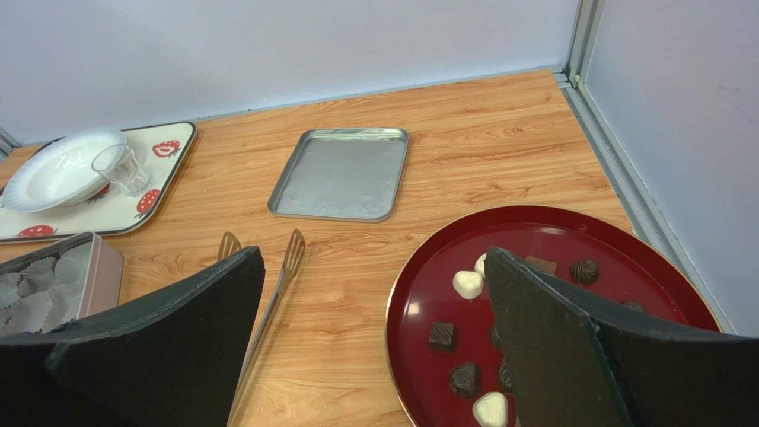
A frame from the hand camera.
[request] To centre the dark red plate at (557, 235) in the shot, which way should the camera pan, left or right?
a: left b: right
[reply] b
[request] If the camera pans left, does the dark red plate at (557, 235) leave the frame later or earlier than whatever is at the centre right now?
a: later b: earlier
[reply] b
